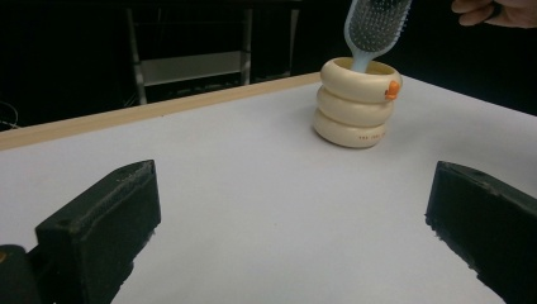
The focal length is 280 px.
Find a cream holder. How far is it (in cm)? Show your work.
Pixel: (356, 95)
Edge pixels: (316, 96), (392, 109)
Apparent size = √((392 - 316)² + (109 - 96)²) = 77 px
Physical size ≈ 9.7 cm
Distance from the camera = focal length × physical size / apparent size = 280 × 9.7 / 77 = 35.3 cm
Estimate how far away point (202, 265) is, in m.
0.20
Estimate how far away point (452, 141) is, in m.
0.42
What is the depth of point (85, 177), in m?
0.27
